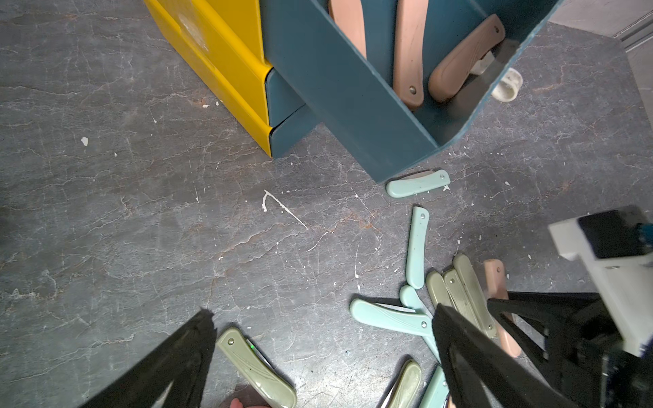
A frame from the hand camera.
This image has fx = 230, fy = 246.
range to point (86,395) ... 21 centimetres.
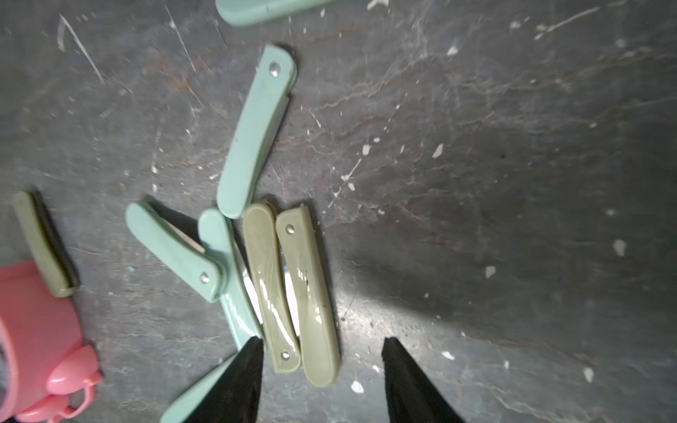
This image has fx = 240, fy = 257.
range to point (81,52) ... 19 centimetres.
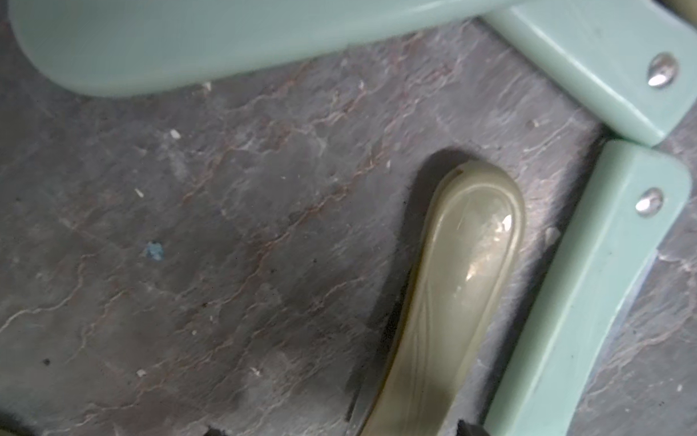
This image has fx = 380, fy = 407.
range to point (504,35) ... 8 centimetres.
